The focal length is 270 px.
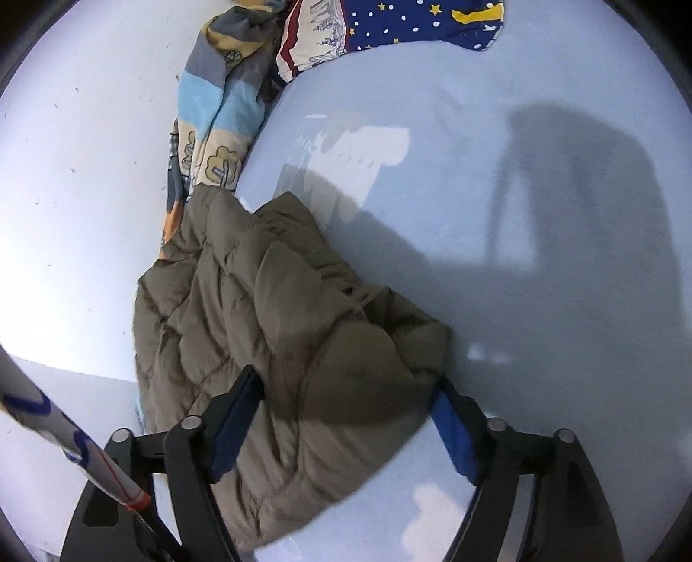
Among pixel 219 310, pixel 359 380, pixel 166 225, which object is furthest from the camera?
pixel 166 225

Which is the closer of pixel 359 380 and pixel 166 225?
pixel 359 380

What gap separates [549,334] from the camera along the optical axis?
8.4 cm

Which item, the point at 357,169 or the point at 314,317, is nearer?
the point at 314,317

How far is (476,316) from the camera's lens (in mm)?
113

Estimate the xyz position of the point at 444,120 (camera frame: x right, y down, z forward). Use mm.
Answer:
(69, -119, 139)

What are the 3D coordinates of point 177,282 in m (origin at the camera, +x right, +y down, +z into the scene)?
(-0.158, -0.015, 0.221)

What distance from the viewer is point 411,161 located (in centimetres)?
15.7

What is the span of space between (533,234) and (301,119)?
0.369 m

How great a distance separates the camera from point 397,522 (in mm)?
114

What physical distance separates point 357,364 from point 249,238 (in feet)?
0.325

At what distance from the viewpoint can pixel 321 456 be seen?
0.344 feet

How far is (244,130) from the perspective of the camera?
0.458m

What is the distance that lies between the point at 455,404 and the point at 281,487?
106mm

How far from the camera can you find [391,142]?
0.575 ft

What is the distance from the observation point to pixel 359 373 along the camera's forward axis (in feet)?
0.332

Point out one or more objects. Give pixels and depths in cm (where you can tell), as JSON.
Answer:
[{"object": "patterned blanket", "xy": [224, 108], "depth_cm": 40.9}, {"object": "starred pillow", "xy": [423, 21]}]

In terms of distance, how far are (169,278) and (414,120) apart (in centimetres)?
26.0
